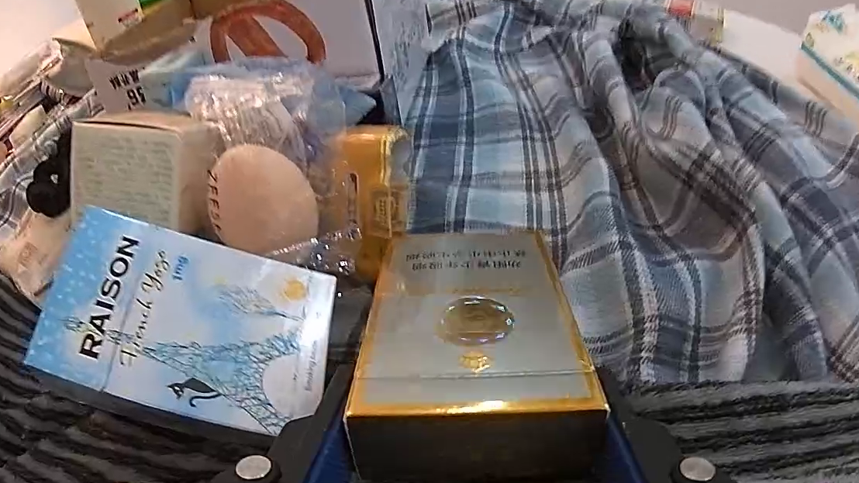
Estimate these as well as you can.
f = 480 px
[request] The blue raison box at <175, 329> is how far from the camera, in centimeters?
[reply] About 11.1 centimeters from the camera.
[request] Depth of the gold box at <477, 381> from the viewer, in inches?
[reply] About 4.0 inches from the camera.
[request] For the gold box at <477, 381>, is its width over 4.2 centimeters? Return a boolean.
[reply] True
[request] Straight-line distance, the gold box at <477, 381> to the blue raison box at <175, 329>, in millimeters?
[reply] Approximately 82 millimeters.
